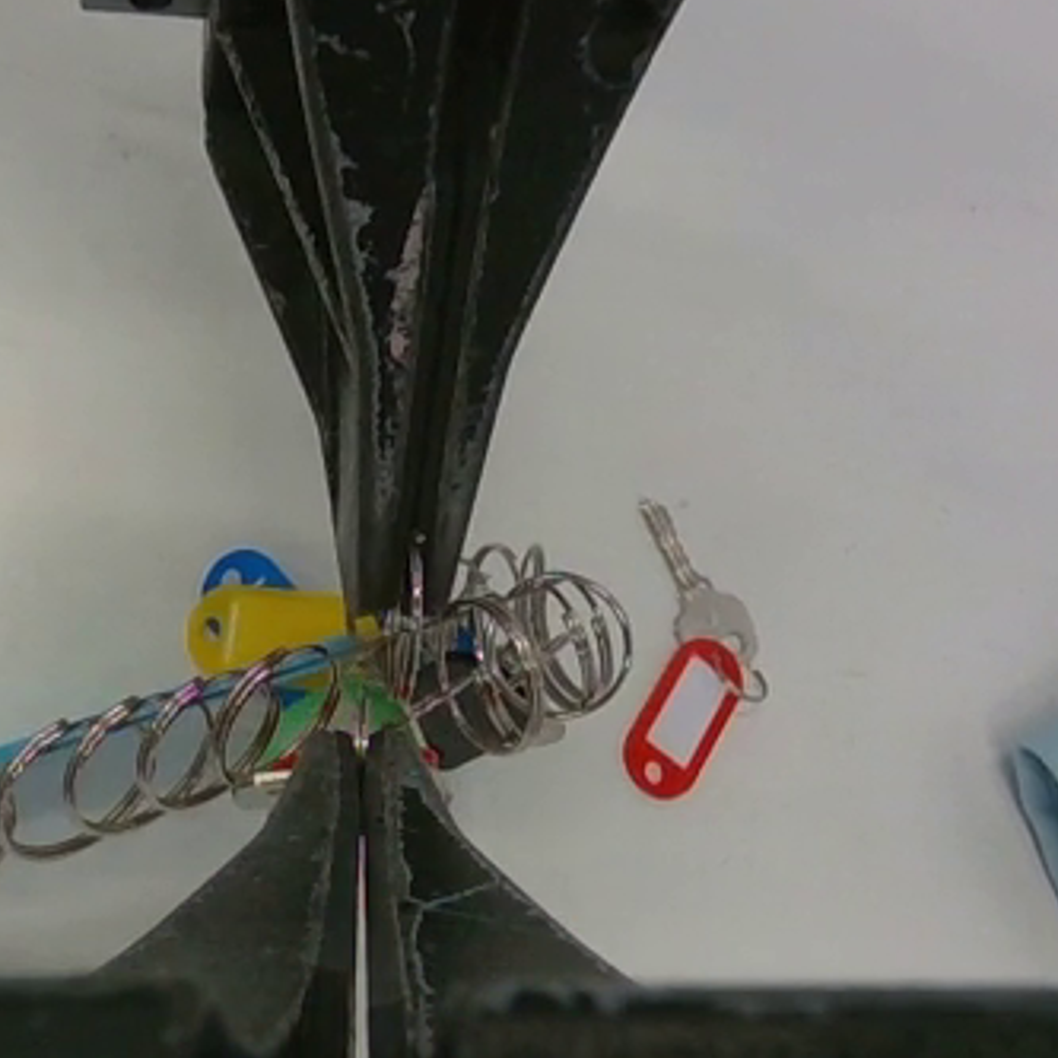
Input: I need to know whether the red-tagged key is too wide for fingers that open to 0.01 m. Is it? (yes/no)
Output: yes
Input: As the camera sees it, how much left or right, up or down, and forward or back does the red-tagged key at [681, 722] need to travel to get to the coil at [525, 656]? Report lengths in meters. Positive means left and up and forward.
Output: [0.059, 0.023, -0.152]
